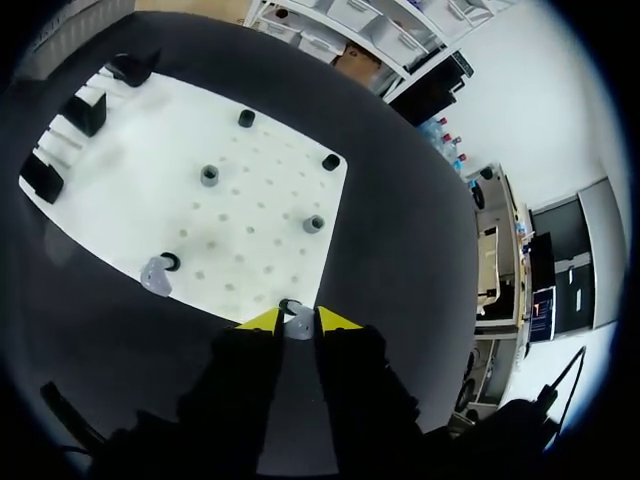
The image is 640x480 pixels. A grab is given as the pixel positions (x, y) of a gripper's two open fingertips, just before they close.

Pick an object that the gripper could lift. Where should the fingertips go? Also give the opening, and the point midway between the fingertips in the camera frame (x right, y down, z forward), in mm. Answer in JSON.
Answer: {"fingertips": [[135, 267], [195, 276]], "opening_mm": 38, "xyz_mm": [-81, 22, 99]}

